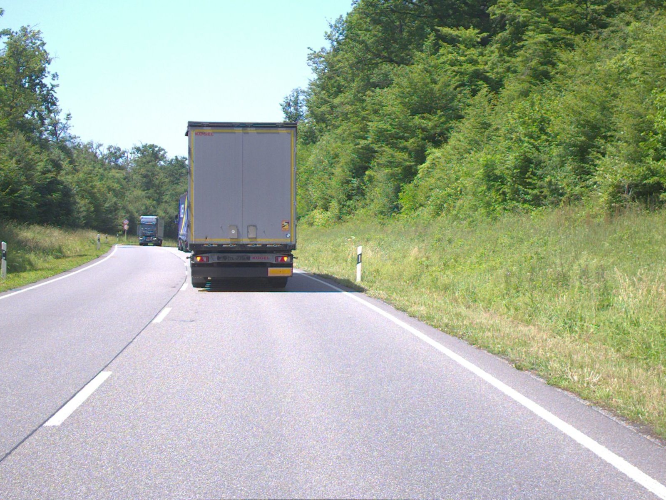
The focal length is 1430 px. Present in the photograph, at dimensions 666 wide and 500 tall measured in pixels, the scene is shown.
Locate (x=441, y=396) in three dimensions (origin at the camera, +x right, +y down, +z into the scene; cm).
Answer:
(98, 131, 1294)

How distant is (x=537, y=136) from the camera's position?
158 feet

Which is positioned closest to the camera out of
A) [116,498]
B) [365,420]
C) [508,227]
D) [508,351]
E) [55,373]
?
[116,498]

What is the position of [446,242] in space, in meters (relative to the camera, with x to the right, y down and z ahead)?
(4.16, -0.29, 52.61)

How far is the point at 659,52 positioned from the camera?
3902cm

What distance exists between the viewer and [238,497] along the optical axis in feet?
26.1

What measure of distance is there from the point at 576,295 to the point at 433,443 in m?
13.6

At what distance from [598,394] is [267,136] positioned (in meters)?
20.4

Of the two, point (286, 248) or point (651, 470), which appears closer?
point (651, 470)

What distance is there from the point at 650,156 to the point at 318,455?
27762mm

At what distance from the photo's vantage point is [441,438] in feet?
33.8

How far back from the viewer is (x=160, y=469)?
29.1ft

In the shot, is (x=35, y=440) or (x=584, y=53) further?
(x=584, y=53)

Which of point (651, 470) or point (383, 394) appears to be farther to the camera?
point (383, 394)

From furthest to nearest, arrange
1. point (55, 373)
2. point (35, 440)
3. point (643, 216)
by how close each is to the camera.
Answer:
point (643, 216)
point (55, 373)
point (35, 440)

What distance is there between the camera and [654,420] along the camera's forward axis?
1130cm

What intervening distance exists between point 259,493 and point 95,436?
251 cm

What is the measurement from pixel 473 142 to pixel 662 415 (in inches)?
2253

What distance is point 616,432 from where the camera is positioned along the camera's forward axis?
35.2 ft

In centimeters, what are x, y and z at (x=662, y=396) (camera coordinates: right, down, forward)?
(305, 134, 1327)

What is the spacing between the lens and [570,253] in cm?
3312

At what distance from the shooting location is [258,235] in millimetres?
32602

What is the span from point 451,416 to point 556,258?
22.0m
